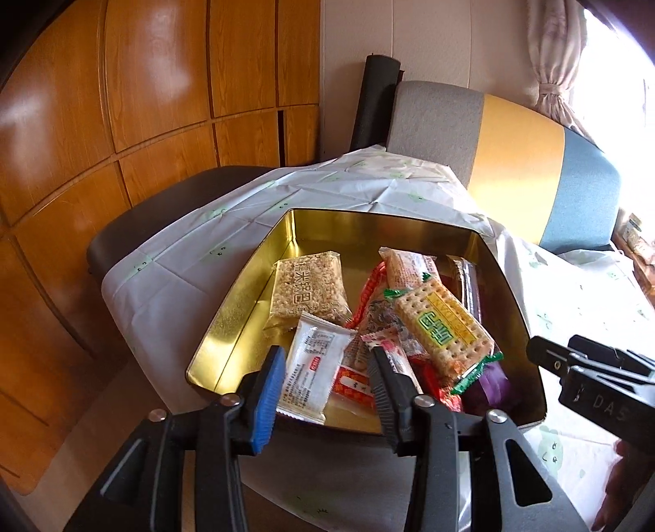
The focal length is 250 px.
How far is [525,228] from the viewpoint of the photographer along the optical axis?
29.84 inches

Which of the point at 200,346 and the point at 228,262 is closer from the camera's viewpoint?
the point at 200,346

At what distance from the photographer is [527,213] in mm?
728

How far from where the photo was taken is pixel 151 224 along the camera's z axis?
0.45 meters

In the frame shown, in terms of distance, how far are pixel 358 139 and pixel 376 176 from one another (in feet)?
1.95

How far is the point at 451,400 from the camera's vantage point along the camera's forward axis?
16.0 cm

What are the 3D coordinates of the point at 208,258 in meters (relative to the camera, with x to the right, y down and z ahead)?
(-0.173, -0.042, 0.345)

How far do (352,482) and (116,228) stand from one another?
0.69 metres

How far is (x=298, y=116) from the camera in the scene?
3.527 ft

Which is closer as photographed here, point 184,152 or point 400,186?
point 400,186

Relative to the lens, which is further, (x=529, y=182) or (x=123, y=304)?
(x=529, y=182)

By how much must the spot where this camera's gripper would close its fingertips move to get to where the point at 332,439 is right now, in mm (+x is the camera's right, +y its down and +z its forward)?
(5, 79, 32)

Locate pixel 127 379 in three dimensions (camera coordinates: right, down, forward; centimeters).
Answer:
(-74.8, 35.6, 68.5)

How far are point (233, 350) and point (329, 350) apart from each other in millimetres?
99

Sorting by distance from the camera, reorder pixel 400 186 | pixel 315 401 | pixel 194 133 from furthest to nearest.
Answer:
1. pixel 194 133
2. pixel 400 186
3. pixel 315 401

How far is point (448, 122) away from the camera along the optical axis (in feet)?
2.47

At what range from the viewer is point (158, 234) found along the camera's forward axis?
0.41 m

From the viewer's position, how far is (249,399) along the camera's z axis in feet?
0.25

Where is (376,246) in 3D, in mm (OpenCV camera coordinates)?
(72, -56, 351)

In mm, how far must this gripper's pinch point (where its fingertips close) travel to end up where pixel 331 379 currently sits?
61

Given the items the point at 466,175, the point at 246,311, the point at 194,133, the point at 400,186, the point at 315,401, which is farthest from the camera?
the point at 466,175

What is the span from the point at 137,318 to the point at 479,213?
67.8 centimetres

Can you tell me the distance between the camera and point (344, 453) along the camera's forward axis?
161 mm

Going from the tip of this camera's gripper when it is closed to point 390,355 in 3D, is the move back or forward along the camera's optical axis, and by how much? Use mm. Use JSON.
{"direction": "forward", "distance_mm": 57}

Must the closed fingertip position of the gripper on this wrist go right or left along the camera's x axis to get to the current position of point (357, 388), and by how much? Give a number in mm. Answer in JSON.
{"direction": "right", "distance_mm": 26}

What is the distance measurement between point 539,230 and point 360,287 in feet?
3.13

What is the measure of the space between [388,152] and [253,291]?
0.85 metres
